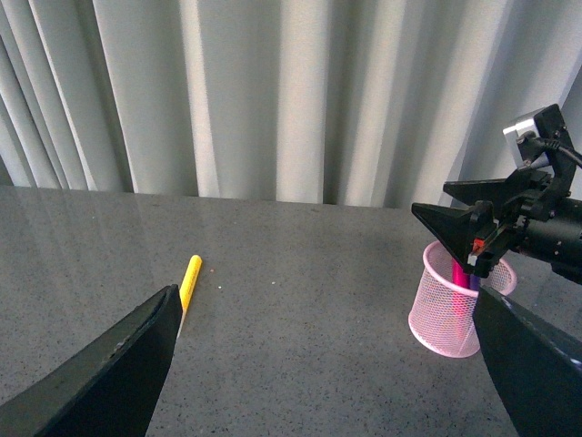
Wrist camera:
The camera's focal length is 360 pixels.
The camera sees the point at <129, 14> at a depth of 51.4 cm.
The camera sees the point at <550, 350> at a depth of 7.4 cm.
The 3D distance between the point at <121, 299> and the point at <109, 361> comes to 41.9 cm.
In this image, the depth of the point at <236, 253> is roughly 53.3 cm.
